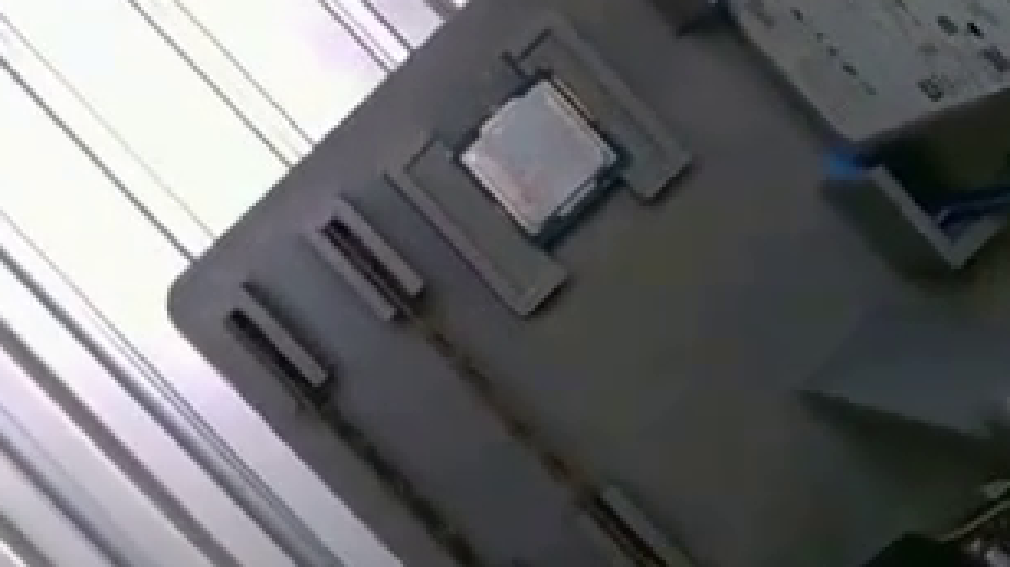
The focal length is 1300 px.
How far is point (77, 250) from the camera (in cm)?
37.3
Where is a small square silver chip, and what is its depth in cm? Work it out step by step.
Position in the image: (542, 158)
Opposite edges: (494, 112), (584, 202)
Size in pixels = √((584 − 494)² + (202 − 112)²) = 127 px
Actual size ≈ 3.5 cm
Distance = focal length × actual size / size in pixels = 1300 × 3.5 / 127 = 35.8 cm
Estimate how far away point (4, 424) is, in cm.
37.6
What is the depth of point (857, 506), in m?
0.37
